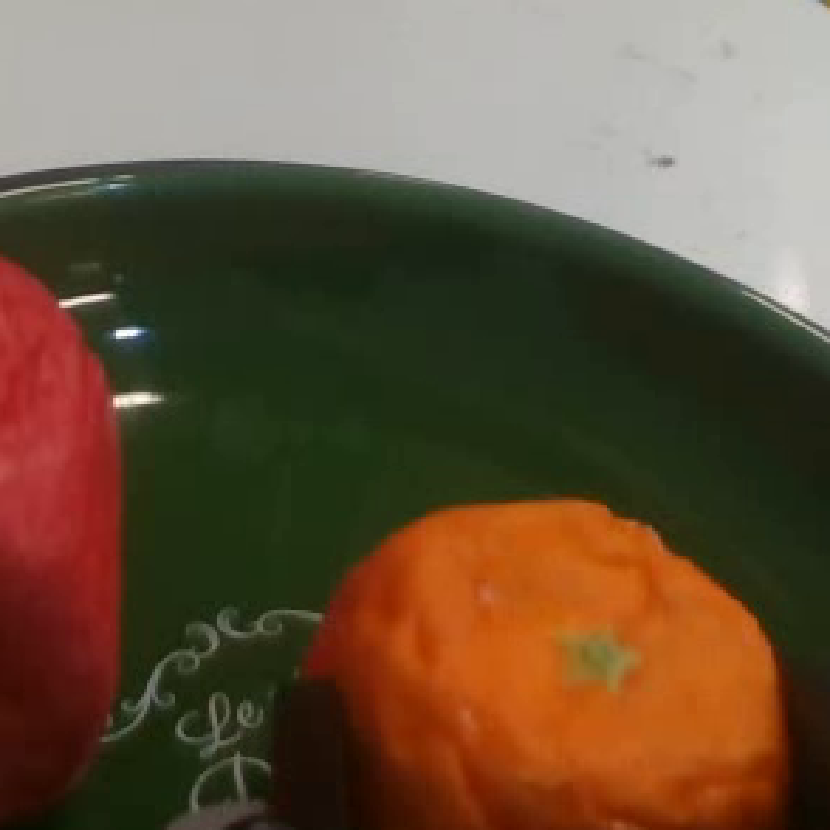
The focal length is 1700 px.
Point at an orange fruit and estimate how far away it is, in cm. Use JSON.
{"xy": [563, 693], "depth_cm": 16.8}
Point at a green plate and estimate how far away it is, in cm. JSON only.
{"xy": [348, 354], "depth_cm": 28.9}
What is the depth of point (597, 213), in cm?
35.3
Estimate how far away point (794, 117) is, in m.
0.39
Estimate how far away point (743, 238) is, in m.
0.35
